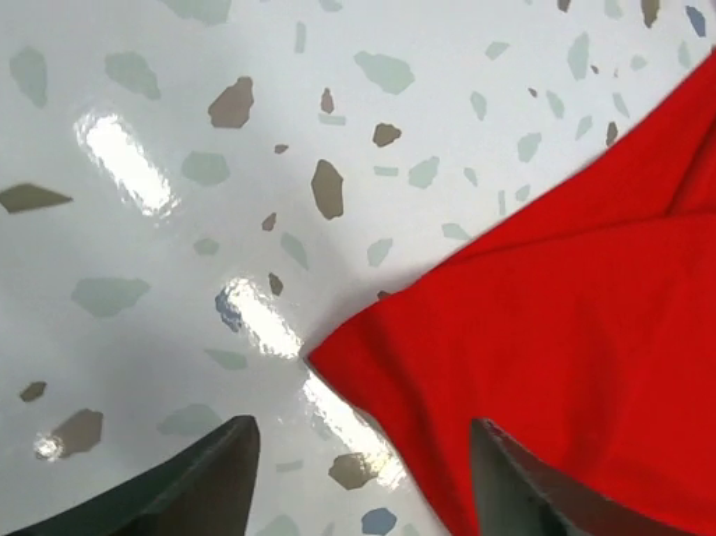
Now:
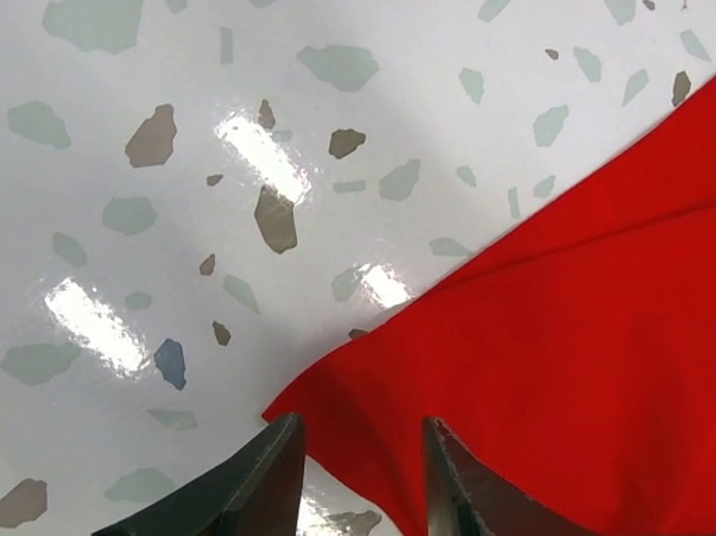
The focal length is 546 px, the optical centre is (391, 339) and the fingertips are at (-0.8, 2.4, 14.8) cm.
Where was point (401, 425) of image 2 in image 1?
[416, 374]
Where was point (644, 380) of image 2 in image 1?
[585, 351]
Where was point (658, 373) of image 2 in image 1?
[594, 346]
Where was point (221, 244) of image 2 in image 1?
[281, 205]
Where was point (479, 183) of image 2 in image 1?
[479, 183]
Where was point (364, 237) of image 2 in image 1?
[395, 215]
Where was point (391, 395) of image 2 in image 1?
[409, 349]
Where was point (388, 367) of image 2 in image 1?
[408, 325]
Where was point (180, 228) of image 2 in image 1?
[249, 186]
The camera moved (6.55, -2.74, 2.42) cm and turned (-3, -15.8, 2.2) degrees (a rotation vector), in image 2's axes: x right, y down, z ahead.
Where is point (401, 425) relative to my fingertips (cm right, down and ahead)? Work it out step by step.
Same point in image 1: (416, 374)
Lens distortion: small
Corrected for the turn = (416, 374) rotated by (3, 15.8, -2.2) degrees = (574, 342)
Shift in x = 574 - 401 = 173 px
Pixels from centre = 574 - 391 = 183 px
Depth = (focal length * move right - pixels from centre * move ahead) / shift = (546 * 6.55 - 183 * 2.42) / 173 = (3576.3 - 442.86) / 173 = 3133.44 / 173 = 18.1 cm
Right of the camera = (x - centre x) * depth / focal length = (401 - 391) * 18.1 / 546 = 0.3 cm
Down from the camera = (y - centre y) * depth / focal length = (425 - 339) * 18.1 / 546 = 2.9 cm
From the fingertips = (right, down, depth) - fingertips = (0.3, 2.9, 18.1) - (-0.8, 2.4, 14.8) = (1.1, 0.5, 3.3) cm
Between the fingers? no
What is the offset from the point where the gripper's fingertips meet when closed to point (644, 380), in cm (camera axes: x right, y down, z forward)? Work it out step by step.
Same point in image 1: (585, 351)
Lens distortion: small
Corrected for the turn = (585, 351) rotated by (3, 15.8, -2.2) degrees = (778, 310)
Shift in x = 778 - 644 = 134 px
Pixels from centre = 778 - 391 = 387 px
Depth = (focal length * move right - pixels from centre * move ahead) / shift = (546 * 6.55 - 387 * 2.42) / 134 = (3576.3 - 936.54) / 134 = 2639.76 / 134 = 19.7 cm
Right of the camera = (x - centre x) * depth / focal length = (644 - 391) * 19.7 / 546 = 9.1 cm
Down from the camera = (y - centre y) * depth / focal length = (380 - 339) * 19.7 / 546 = 1.5 cm
From the fingertips = (right, down, depth) - fingertips = (9.1, 1.5, 19.7) - (-0.8, 2.4, 14.8) = (9.9, -0.9, 4.9) cm
Between the fingers? no
